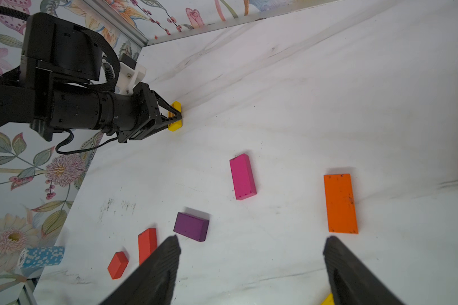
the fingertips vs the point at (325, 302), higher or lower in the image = higher
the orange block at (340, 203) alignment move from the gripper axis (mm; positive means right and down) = (+102, +67)
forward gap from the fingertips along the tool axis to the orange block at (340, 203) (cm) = 10
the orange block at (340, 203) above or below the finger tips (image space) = above
